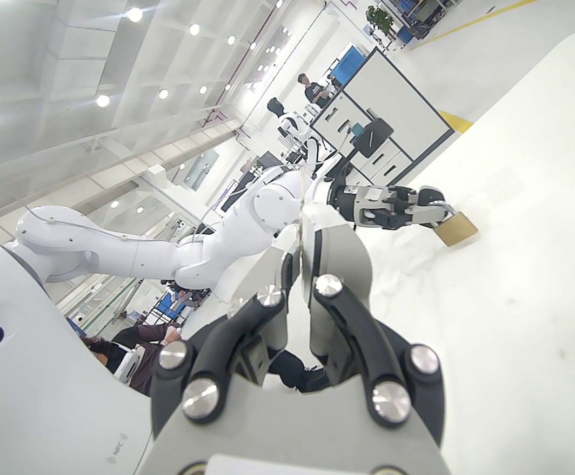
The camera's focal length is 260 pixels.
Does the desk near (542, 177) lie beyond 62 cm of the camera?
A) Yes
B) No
B
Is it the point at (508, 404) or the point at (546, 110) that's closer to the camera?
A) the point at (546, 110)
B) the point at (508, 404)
B
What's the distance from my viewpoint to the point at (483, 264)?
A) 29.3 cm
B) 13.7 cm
A
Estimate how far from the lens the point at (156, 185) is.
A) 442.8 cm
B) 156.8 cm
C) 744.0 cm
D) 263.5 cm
A
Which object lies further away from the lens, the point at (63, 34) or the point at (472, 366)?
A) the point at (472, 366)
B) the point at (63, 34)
B
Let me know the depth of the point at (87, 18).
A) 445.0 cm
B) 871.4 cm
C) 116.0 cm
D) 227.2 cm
D
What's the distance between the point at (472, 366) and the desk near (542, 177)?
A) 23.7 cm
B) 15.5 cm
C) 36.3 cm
A
